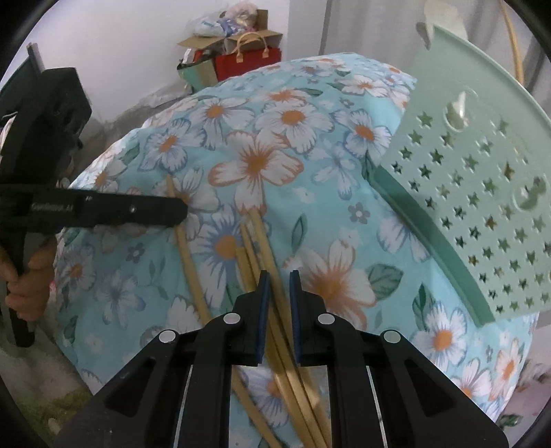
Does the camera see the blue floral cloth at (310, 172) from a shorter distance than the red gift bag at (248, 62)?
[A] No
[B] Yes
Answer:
B
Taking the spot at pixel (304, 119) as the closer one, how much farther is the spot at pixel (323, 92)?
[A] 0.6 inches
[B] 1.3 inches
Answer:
B
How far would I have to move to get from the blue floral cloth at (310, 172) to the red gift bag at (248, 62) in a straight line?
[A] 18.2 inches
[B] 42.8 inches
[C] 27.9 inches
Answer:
B
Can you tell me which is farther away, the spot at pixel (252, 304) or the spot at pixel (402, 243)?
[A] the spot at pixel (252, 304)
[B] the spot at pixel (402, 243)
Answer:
B
